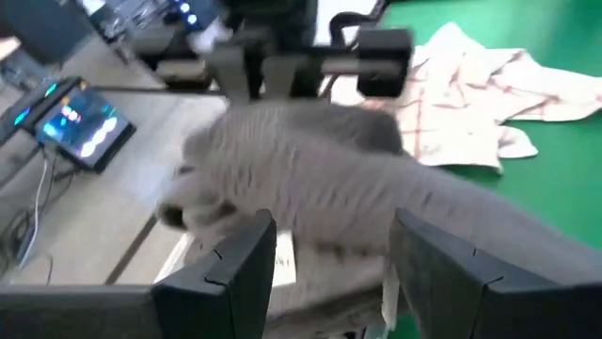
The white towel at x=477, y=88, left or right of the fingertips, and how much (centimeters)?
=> 23.0 centimeters right
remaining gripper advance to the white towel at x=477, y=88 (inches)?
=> ~13.4 inches
